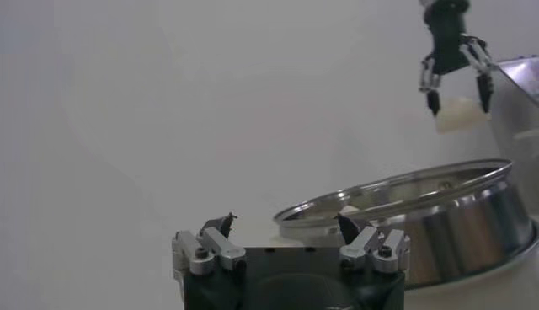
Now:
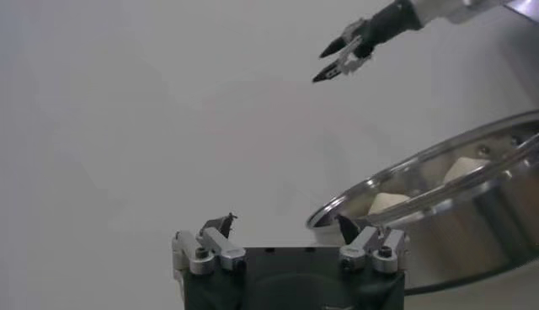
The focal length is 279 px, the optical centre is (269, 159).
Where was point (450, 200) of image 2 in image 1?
[404, 216]
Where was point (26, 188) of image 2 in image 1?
[1, 126]
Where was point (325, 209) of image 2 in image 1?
[294, 209]
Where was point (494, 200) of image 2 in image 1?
[440, 223]
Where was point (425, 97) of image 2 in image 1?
[409, 130]
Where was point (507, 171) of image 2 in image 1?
[456, 200]
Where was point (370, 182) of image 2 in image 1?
[341, 194]
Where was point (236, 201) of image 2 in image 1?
[211, 186]
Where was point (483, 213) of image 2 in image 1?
[429, 232]
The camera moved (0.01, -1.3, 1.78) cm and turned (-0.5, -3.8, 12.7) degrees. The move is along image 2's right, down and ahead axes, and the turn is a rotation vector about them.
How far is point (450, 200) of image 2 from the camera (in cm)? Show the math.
Same point in image 1: (404, 216)
Lens distortion: small
With the camera's turn undone = (404, 216) rotated by (0.5, 3.8, -12.7) degrees = (437, 181)
Shift in y = 181 - 200 = -19 px
Pixels from centre = 181 - 159 = 22 px
Depth = (focal length * move down - pixels from centre * move ahead) / shift = (279 * (-1.3) - 22 * 1.78) / (-19) = (-362.7 - 39.16) / (-19) = -401.86 / (-19) = 21.2 cm
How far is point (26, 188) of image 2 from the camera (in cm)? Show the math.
Same point in image 1: (1, 126)
Lens distortion: small
With the camera's turn undone = (1, 126) rotated by (0.5, 3.8, -12.7) degrees = (33, 180)
Shift in y = 180 - 188 = -8 px, too small to triangulate
Depth ~ 50.8 cm
